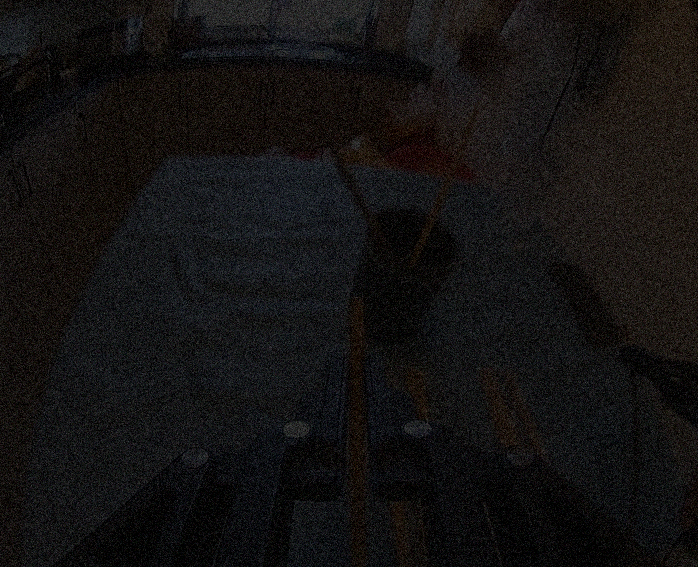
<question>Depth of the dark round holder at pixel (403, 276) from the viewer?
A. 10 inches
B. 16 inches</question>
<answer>A</answer>
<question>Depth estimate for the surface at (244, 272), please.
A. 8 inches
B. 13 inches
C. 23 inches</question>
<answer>B</answer>
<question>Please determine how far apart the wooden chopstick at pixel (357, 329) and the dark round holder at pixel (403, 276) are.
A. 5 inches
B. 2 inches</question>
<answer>A</answer>
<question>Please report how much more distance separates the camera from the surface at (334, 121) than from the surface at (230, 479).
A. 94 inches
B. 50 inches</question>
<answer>B</answer>
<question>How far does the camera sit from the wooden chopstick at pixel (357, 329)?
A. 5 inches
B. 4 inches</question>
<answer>A</answer>
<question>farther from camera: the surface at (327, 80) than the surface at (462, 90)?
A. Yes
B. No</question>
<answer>A</answer>
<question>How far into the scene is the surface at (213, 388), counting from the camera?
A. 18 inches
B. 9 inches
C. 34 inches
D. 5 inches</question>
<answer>B</answer>
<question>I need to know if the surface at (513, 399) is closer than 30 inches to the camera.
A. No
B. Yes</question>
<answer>B</answer>
